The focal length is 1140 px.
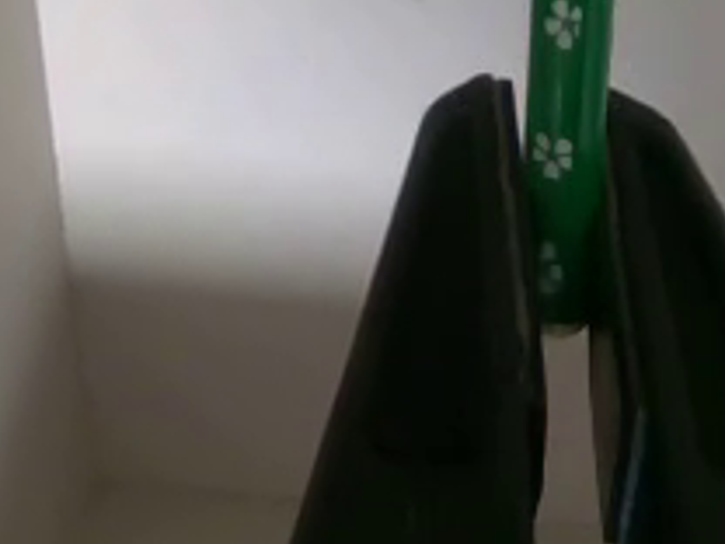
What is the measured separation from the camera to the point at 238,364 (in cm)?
23.3

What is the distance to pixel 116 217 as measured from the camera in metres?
0.216

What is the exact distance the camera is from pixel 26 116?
7.69 inches

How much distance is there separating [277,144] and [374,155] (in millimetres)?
17

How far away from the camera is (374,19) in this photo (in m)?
0.185

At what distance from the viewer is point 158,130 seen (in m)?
0.204

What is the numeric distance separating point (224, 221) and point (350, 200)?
0.079ft

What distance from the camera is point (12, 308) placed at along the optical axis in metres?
0.203

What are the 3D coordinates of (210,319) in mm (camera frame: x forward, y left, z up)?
(228, 29, -9)

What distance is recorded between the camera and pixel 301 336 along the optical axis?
228 millimetres

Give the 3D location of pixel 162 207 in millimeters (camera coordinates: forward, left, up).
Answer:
(213, 36, 12)

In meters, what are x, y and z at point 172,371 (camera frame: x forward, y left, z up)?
(0.236, 0.037, -0.019)

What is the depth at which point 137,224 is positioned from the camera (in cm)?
21.6

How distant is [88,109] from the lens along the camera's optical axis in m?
0.203
